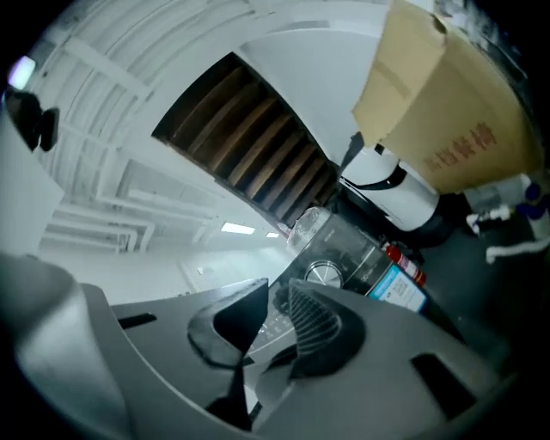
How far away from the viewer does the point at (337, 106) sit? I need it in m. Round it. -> 1.00 m.
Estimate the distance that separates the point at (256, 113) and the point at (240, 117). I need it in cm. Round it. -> 19 cm.
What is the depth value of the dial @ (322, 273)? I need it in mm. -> 194 mm.
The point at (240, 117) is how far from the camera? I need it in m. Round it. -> 1.22 m.
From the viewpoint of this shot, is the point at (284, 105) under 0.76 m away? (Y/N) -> N.
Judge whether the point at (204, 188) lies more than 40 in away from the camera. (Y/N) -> Y.
